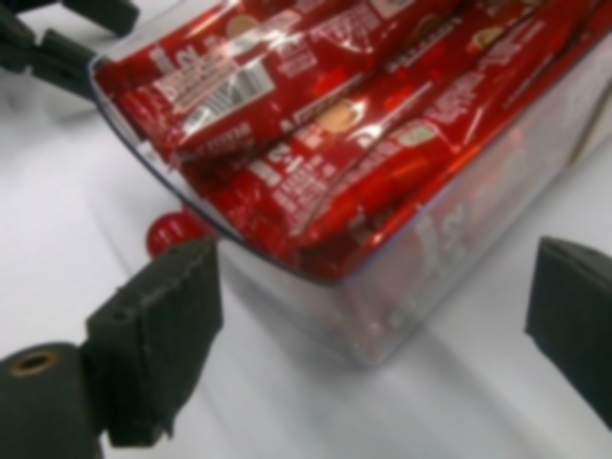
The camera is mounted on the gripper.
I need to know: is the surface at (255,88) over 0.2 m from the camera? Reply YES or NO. NO
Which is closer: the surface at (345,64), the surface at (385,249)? surface at (385,249)
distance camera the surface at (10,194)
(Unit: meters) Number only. 0.194
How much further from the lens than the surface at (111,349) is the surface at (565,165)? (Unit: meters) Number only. 0.074
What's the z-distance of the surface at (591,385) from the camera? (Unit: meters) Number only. 0.070
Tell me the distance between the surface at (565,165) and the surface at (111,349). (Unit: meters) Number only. 0.147
